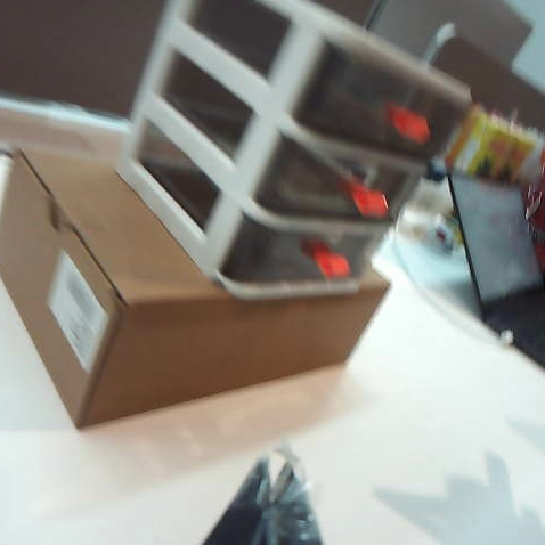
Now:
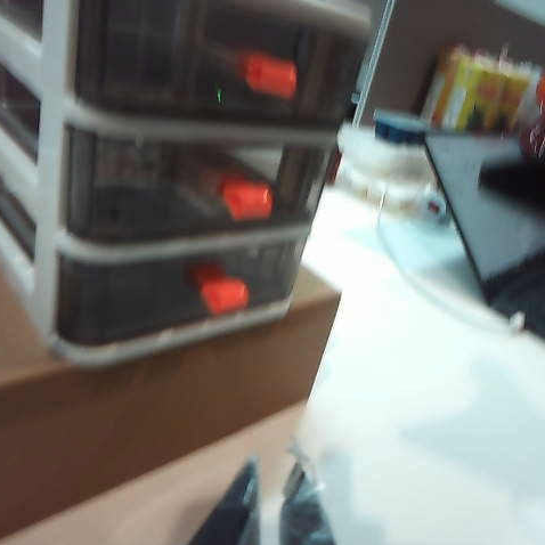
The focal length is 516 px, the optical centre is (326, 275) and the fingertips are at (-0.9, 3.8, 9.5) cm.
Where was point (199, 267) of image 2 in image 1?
[314, 243]
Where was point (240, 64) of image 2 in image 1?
[388, 112]
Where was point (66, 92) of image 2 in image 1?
[285, 114]
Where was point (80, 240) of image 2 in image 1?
[260, 206]
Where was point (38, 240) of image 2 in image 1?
[220, 201]
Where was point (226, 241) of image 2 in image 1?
[342, 227]
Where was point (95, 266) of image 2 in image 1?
[266, 226]
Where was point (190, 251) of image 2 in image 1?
[322, 229]
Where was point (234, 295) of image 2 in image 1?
[340, 266]
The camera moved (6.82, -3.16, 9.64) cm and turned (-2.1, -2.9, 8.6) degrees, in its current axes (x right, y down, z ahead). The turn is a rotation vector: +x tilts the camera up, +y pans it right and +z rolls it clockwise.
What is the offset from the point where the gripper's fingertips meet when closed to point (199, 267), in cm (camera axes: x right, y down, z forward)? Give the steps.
In image 1: (314, 243)
Lens distortion: small
With the camera's turn undone = (314, 243) rotated by (2.1, 2.9, -8.6) degrees = (334, 224)
Shift in x = 334 - 199 = 135 px
Pixels from centre = 334 - 326 = 8 px
Depth = (focal length × move right - pixels from centre × move ahead) / shift = (516 × 6.82 - 8 × 9.64) / 135 = (3519.12 - 77.12) / 135 = 3442 / 135 = 25.5 cm
Right of the camera = (x - centre x) × depth / focal length = (199 - 326) × 25.5 / 516 = -6.3 cm
Down from the camera = (y - centre y) × depth / focal length = (267 - 275) × 25.5 / 516 = -0.4 cm
Offset = (right, down, depth) - fingertips = (-6.3, -0.4, 25.5) - (-0.9, 3.8, 9.5) = (-5.4, -4.2, 16.0) cm
Between the fingers? no
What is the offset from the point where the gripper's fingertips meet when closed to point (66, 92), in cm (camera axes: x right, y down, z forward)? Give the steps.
In image 1: (285, 114)
Lens distortion: small
With the camera's turn undone = (285, 114) rotated by (2.1, 2.9, -8.6) degrees = (286, 100)
Shift in x = 286 - 66 = 220 px
Pixels from centre = 286 - 326 = -40 px
Depth = (focal length × move right - pixels from centre × move ahead) / shift = (516 × 6.82 - (-40) × 9.64) / 220 = (3519.12 - (-385.6)) / 220 = 3904.72 / 220 = 17.7 cm
Right of the camera = (x - centre x) × depth / focal length = (66 - 326) × 17.7 / 516 = -8.9 cm
Down from the camera = (y - centre y) × depth / focal length = (92 - 275) × 17.7 / 516 = -6.3 cm
Offset = (right, down, depth) - fingertips = (-8.9, -6.3, 17.7) - (-0.9, 3.8, 9.5) = (-8.0, -10.1, 8.2) cm
Between the fingers? no
